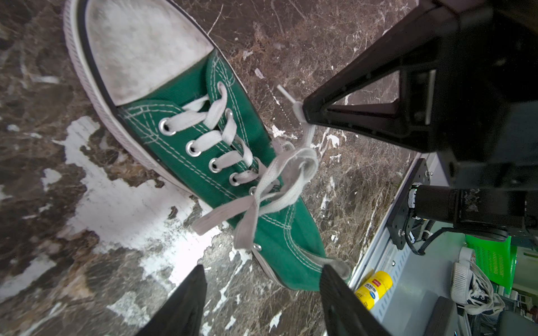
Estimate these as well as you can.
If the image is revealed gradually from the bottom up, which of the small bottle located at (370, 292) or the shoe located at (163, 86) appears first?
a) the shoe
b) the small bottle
b
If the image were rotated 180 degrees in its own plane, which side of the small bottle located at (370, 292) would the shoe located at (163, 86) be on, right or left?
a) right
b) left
a
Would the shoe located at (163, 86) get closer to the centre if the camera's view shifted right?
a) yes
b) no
b
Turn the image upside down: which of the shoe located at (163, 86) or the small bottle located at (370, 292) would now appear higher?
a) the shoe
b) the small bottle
b
